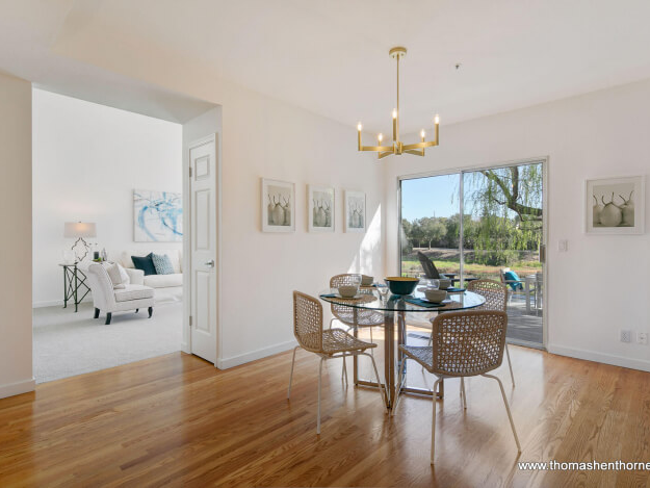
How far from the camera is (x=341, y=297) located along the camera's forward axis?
255 centimetres

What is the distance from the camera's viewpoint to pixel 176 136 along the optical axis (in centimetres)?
801

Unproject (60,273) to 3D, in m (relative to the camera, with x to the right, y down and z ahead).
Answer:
(-4.72, 0.52, 6.44)

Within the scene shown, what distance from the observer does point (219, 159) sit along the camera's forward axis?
334 cm

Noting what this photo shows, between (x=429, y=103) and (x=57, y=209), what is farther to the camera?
(x=57, y=209)

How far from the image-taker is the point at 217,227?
3.37 meters

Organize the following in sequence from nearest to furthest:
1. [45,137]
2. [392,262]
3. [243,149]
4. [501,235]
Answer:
[243,149], [501,235], [392,262], [45,137]

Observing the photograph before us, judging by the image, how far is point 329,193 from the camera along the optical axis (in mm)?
4406

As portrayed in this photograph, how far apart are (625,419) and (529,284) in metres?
1.83

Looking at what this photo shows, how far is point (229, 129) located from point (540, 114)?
3304 mm

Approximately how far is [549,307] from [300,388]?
2833 mm

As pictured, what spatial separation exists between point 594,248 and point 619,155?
2.99 ft

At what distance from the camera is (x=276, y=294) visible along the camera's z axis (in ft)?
12.6

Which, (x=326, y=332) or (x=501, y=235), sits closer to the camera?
(x=326, y=332)

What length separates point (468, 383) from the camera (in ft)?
9.72

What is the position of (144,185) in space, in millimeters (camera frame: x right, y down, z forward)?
(-3746, -1207, 7434)

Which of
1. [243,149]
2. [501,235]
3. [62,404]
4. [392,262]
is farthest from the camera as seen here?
[392,262]

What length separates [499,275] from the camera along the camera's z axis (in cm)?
421

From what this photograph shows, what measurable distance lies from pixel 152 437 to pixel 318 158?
10.5ft

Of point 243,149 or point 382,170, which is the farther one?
point 382,170

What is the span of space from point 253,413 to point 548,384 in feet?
7.91

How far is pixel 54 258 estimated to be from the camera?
6386mm

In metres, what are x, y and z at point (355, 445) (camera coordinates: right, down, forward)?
(0.18, 1.18, 2.08)
